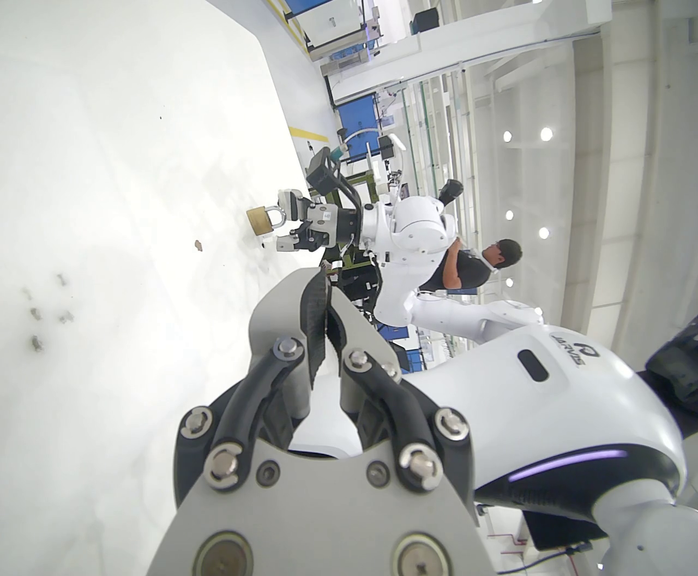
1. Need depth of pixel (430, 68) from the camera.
379.1cm
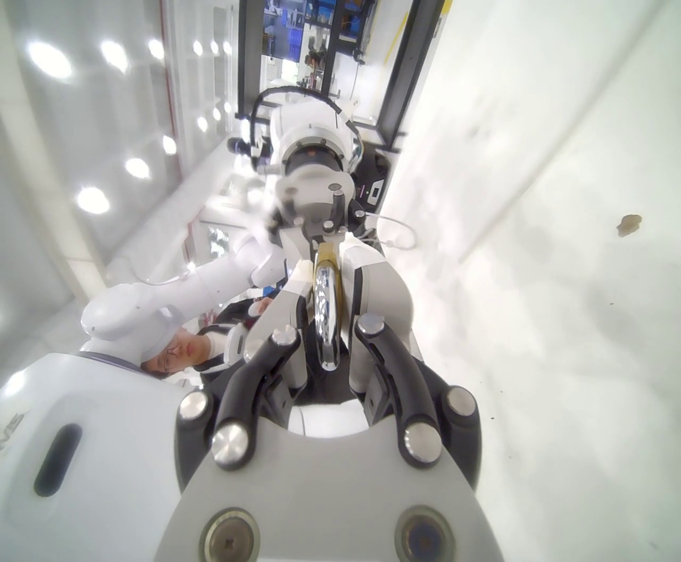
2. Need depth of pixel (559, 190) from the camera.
18.7cm
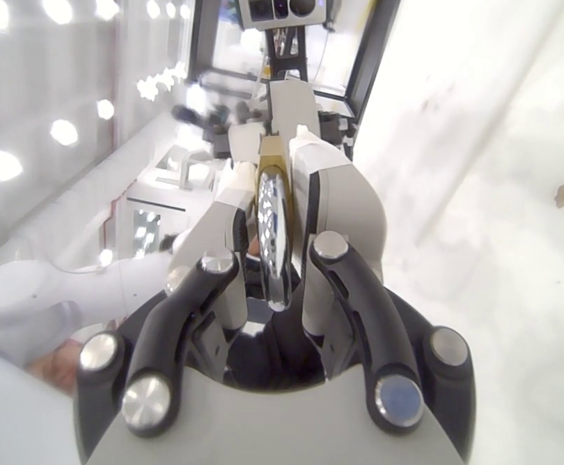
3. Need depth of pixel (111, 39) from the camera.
421.8cm
